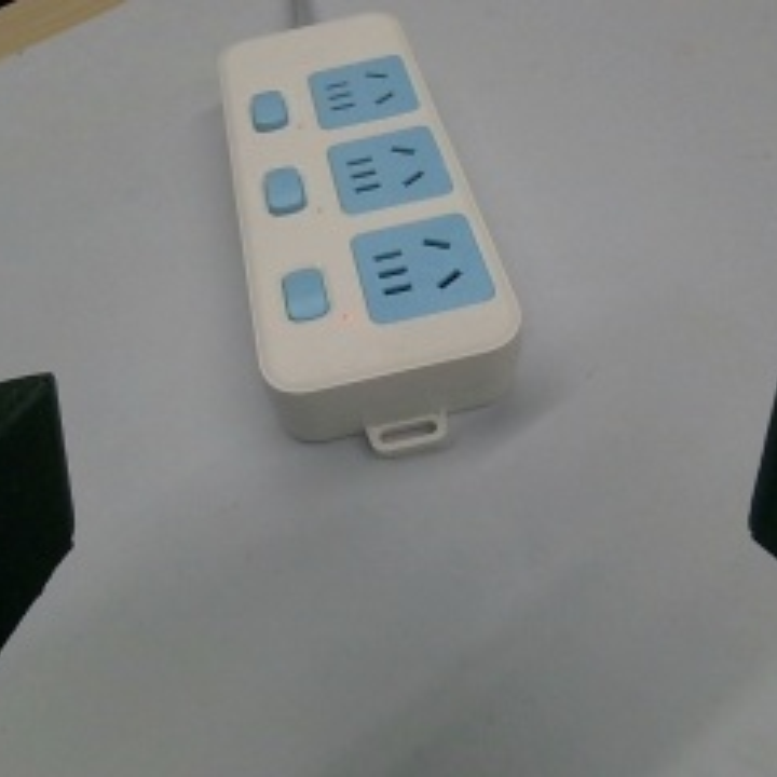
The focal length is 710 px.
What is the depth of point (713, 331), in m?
0.206
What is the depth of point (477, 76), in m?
0.283
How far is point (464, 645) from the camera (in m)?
0.168
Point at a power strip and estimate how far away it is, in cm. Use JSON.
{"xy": [386, 312], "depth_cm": 18.8}
